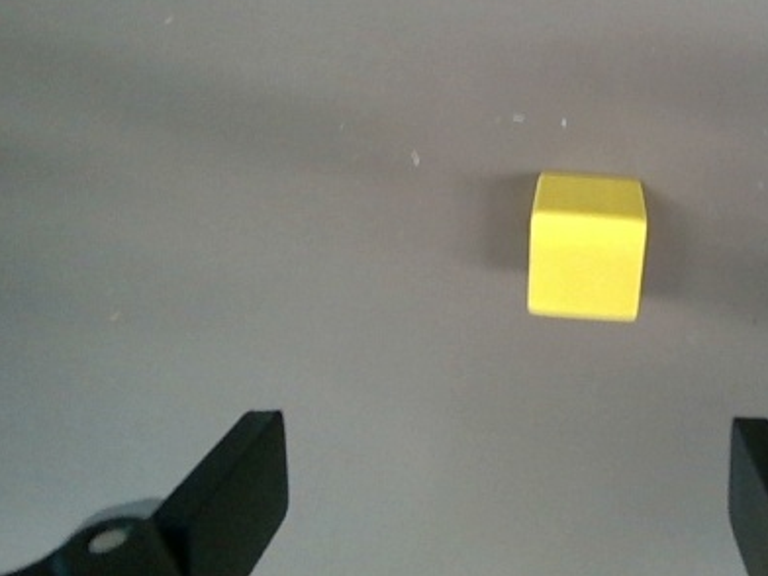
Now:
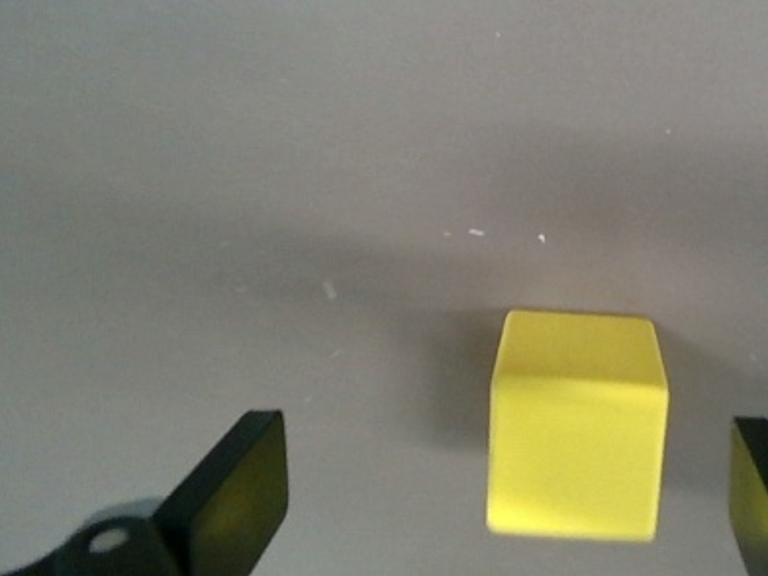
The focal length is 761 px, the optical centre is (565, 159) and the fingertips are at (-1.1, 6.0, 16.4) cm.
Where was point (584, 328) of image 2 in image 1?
[593, 185]
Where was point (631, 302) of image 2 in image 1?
[628, 168]
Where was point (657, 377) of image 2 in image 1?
[640, 213]
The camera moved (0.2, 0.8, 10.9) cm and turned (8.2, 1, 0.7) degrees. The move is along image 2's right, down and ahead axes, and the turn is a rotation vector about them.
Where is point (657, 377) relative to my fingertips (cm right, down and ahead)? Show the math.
Same point in image 1: (640, 213)
Lens distortion: small
Corrected for the turn = (640, 213) rotated by (-8.2, -1, -0.7) degrees = (629, 323)
Disparity in y = 323 - 377 = -54 px
Pixels from centre = 323 - 159 = 164 px
Depth = (focal length * move down - pixels from centre * move ahead) / disparity = (761 * 0.8 - 164 * 10.9) / (-54) = (608.8 - 1787.6) / (-54) = -1178.8 / (-54) = 21.8 cm
Right of the camera = (x - centre x) * depth / focal length = (657 - 565) * 21.8 / 761 = 2.6 cm
Down from the camera = (y - centre y) * depth / focal length = (377 - 159) * 21.8 / 761 = 6.2 cm
From the fingertips = (right, down, depth) - fingertips = (2.6, 6.2, 21.8) - (-1.1, 6.0, 16.4) = (3.7, 0.2, 5.4) cm
Between the fingers? no
